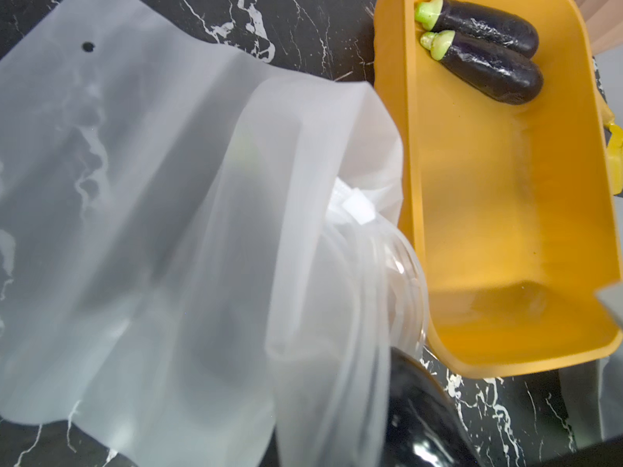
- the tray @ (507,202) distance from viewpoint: 12 in
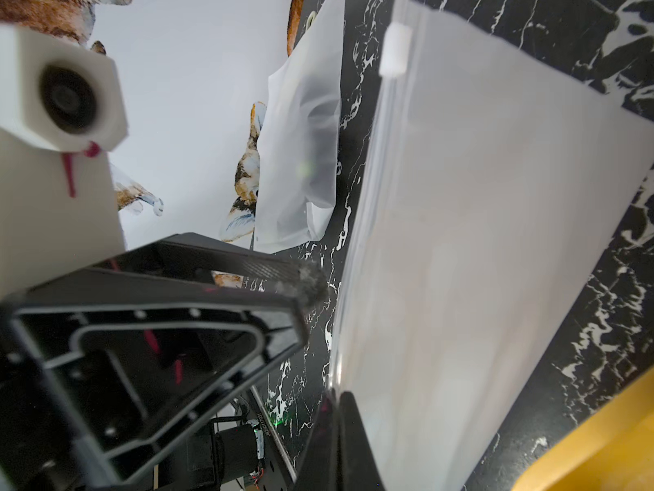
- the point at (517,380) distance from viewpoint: 7 in
